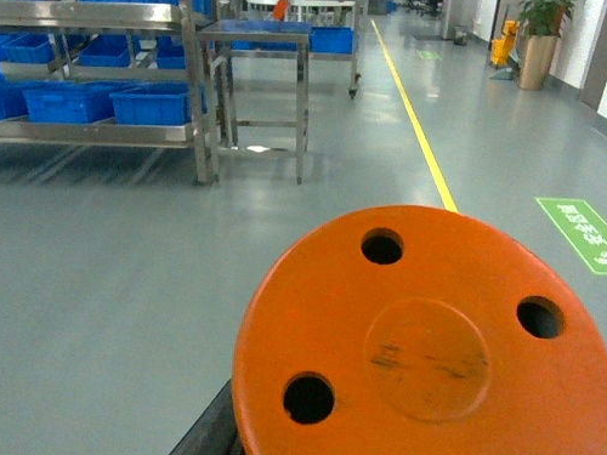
Find the depth of the spot at pixel (415, 403).
Answer: Maybe 2.9 in.
Depth of the spot at pixel (464, 417) from the viewer?
Answer: It's roughly 2.9 in from the lens.
Looking at this photo, what's the depth of the spot at pixel (572, 232)?
Answer: Estimated at 91.2 in.
What's the depth of the spot at pixel (408, 272) in this frame?
Answer: 3.0 in or so.
which one closer to camera, the spot at pixel (117, 119) or the spot at pixel (506, 242)?
Answer: The spot at pixel (506, 242) is closer to the camera.
How far is it from the spot at pixel (291, 443) over to the spot at pixel (117, 119)?
Answer: Somewhere around 103.8 in.
From the camera, how far is the spot at pixel (291, 443)?
Answer: Estimated at 2.8 in.
